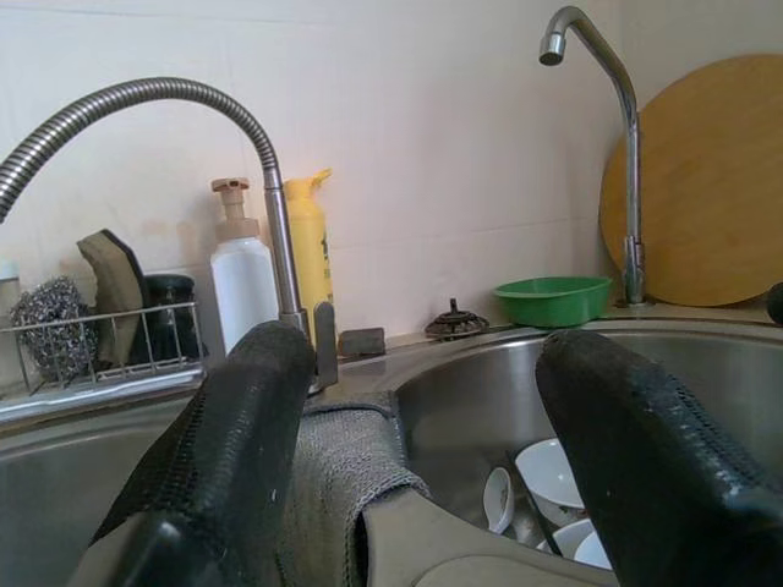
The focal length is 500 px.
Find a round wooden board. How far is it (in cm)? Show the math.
Pixel: (713, 127)
Opposite edges: (712, 64), (712, 305)
Span in the image = 305 - 64 = 241 px
Actual span ≈ 28.9 cm
Distance from the camera = focal length · actual span / span in the image = 500 · 28.9 / 241 = 60.0 cm
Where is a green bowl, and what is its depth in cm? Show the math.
Pixel: (545, 302)
Opposite edges: (500, 302), (607, 302)
Span in the image = 607 - 500 = 107 px
Actual span ≈ 12.3 cm
Distance from the camera = focal length · actual span / span in the image = 500 · 12.3 / 107 = 57.5 cm
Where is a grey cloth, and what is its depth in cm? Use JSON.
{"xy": [349, 461], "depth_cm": 30.4}
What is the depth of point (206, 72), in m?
0.495
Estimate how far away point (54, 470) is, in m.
0.382
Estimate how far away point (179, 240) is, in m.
0.496
